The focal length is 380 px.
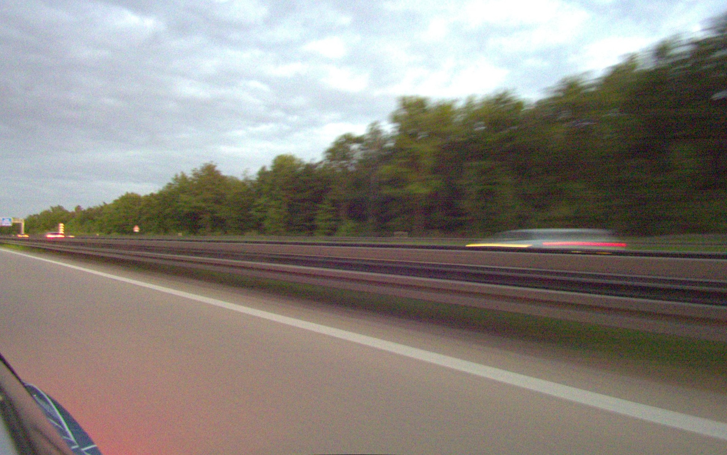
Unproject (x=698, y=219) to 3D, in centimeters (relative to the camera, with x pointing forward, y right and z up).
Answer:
(2778, 2501, 47)

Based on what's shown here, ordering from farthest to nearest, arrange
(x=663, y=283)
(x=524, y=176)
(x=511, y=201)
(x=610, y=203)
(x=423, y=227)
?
(x=423, y=227) → (x=524, y=176) → (x=511, y=201) → (x=610, y=203) → (x=663, y=283)

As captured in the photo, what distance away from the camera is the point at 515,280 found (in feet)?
21.8

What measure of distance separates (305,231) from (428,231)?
24.4 meters

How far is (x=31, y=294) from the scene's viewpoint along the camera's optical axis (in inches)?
371

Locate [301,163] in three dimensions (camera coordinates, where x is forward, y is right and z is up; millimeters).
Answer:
(70046, -10419, 11189)

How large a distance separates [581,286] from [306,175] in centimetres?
6472

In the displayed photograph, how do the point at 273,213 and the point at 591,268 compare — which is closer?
the point at 591,268

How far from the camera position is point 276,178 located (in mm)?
70867

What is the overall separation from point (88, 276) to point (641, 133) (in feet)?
141

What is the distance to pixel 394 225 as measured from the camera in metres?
47.4

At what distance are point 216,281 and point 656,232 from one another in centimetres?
3533

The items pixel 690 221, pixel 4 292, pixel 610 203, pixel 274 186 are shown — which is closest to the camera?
pixel 4 292

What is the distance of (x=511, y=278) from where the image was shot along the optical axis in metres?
6.66

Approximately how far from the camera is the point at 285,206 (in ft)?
226

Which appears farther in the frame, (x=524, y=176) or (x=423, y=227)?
(x=423, y=227)

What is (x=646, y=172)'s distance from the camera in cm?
3301

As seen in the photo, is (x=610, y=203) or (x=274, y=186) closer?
(x=610, y=203)

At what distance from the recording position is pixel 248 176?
74.6m

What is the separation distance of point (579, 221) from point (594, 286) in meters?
36.1

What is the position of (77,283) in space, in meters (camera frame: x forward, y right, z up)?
(11.38, -8.43, -1.68)

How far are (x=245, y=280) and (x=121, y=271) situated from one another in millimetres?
6763

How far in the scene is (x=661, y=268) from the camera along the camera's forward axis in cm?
381
